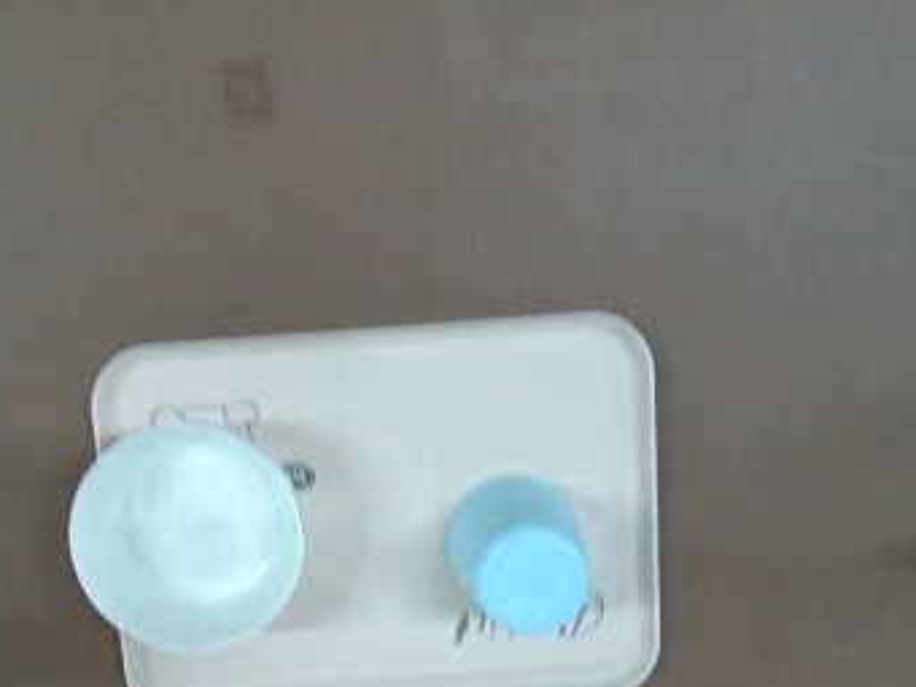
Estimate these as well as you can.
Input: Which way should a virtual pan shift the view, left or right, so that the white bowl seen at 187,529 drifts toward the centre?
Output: left
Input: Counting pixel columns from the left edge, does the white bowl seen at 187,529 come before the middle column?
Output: yes
